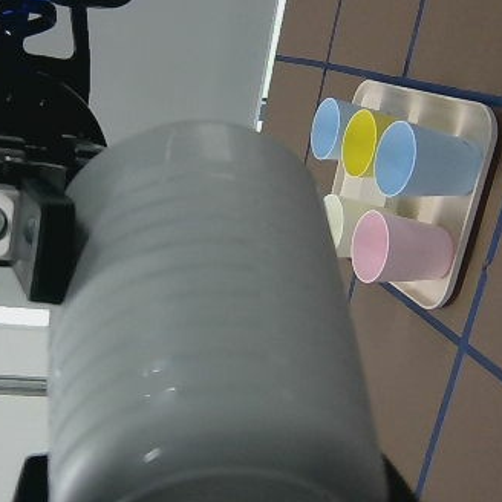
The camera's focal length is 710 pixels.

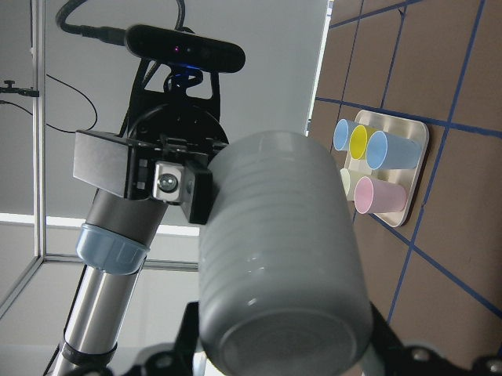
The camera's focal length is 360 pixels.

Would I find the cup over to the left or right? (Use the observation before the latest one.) Right
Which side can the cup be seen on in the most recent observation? Right
